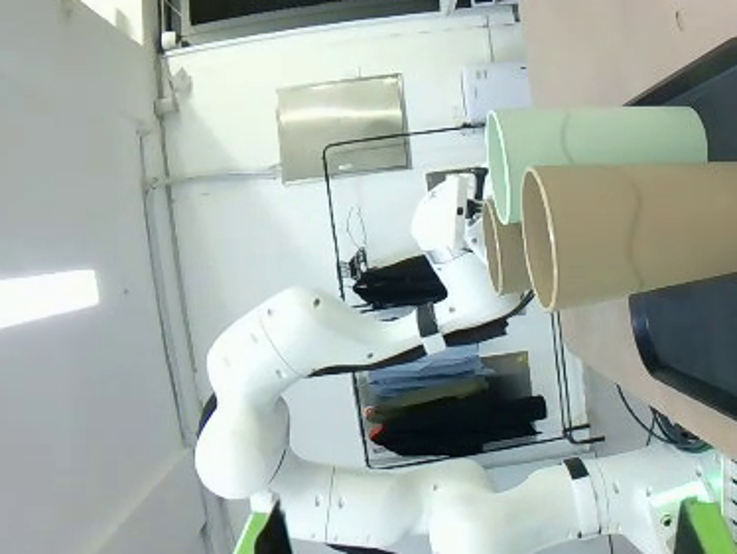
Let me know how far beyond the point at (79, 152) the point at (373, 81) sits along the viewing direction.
~1.00m.
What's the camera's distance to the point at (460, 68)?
~4.40m.
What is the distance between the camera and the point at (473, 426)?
~4.09m.
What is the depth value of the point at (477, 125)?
~4.38m.
